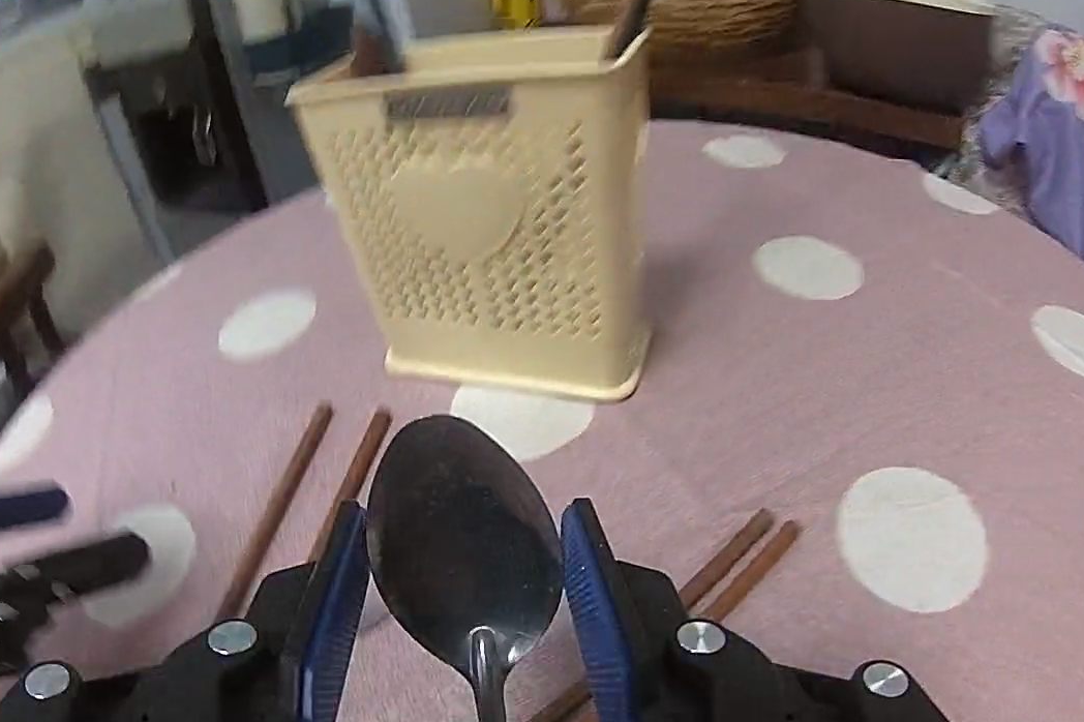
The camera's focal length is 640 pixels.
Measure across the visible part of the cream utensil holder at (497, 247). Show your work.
Actual span ~ 16.8 cm
Opposite edges: (467, 36), (471, 382)
Span in pixels = sqrt((471 - 467)**2 + (382 - 36)**2) = 346 px
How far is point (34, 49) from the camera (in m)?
0.818
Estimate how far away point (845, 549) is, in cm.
19.9
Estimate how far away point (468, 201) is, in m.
0.245
